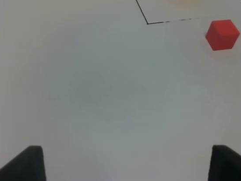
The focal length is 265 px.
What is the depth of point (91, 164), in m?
0.36
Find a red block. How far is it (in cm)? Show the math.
Position in the image: (222, 34)
Endpoints: (205, 36), (239, 33)
Size in the image = sqrt((239 - 205)^2 + (36 - 33)^2) = 34 px
Real size: about 6.3 cm
Distance = focal length * real size / size in the image = 265 * 6.3 / 34 = 49.1 cm
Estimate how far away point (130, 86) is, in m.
0.45
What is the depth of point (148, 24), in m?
0.54
